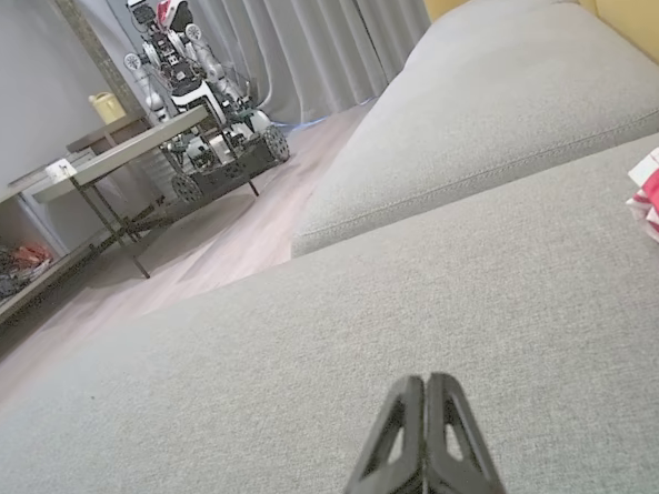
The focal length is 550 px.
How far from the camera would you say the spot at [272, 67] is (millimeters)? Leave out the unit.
3501
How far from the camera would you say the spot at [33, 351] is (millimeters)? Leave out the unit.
2015
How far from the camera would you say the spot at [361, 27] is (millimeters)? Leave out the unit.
3292
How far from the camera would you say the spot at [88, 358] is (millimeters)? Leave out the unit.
594
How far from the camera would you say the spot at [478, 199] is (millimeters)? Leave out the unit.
458
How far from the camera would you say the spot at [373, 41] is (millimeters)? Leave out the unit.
3302
